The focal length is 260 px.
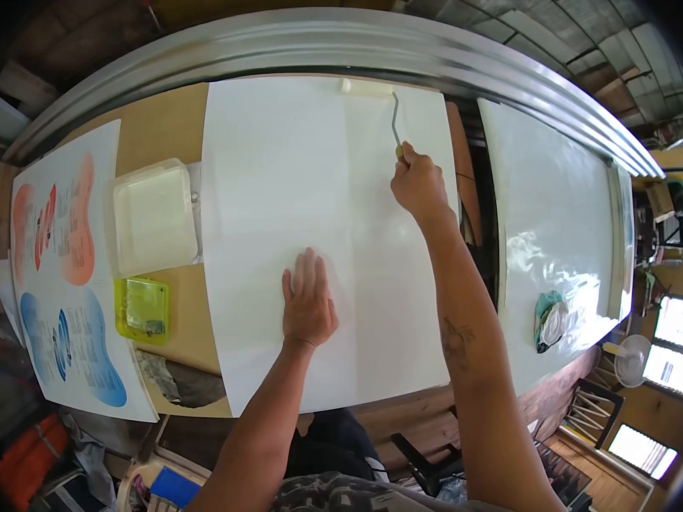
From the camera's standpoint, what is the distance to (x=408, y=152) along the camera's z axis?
38.3 cm

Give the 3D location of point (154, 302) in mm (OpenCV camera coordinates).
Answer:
(-366, 87, 412)

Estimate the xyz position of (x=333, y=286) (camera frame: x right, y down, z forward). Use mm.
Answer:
(-15, 58, 487)

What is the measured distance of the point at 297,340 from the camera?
1.402 ft

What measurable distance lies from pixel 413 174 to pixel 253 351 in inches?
16.20

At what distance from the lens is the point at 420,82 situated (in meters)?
0.49

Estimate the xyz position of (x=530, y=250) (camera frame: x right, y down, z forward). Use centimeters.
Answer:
(48.1, -2.0, 53.9)

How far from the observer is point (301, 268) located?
1.490 ft

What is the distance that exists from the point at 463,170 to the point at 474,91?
23.9cm

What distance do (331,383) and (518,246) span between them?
53.8 centimetres

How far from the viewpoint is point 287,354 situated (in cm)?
40.2

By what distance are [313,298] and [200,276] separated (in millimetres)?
213

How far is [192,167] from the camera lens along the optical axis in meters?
0.41

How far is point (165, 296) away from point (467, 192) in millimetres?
686

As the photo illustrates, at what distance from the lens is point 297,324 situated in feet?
1.41

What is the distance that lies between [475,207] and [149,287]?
73.8 cm

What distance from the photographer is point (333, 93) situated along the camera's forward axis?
0.44m

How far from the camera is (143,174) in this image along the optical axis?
0.35 metres
